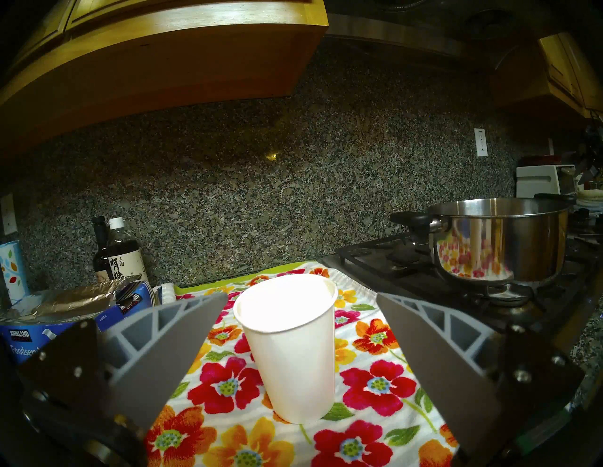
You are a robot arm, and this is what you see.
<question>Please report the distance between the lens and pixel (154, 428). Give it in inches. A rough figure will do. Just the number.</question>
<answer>7</answer>
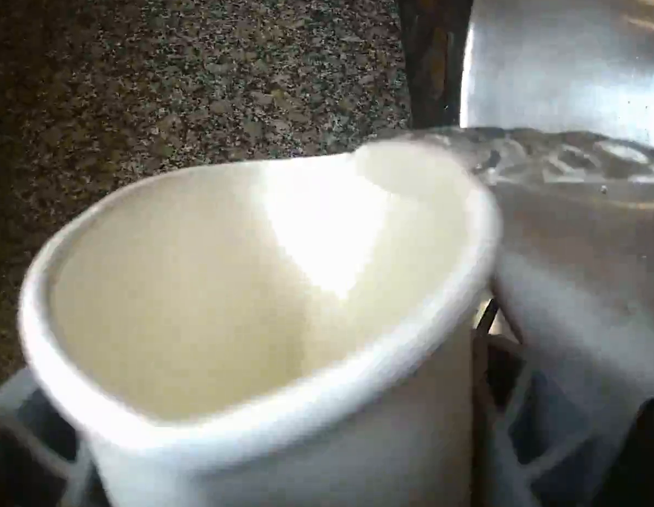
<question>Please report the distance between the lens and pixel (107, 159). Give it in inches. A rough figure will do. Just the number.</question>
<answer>20</answer>
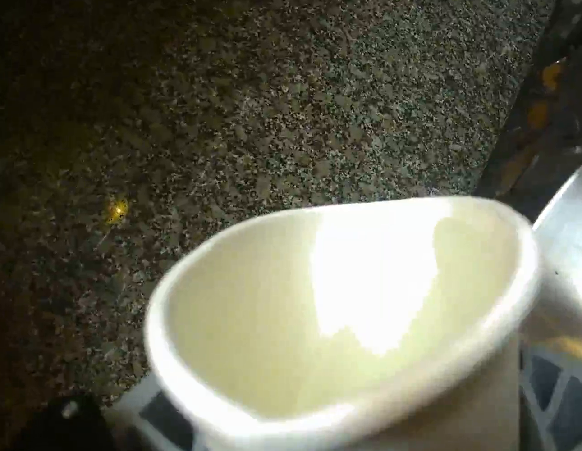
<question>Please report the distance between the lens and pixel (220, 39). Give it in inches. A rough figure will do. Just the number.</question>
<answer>20</answer>
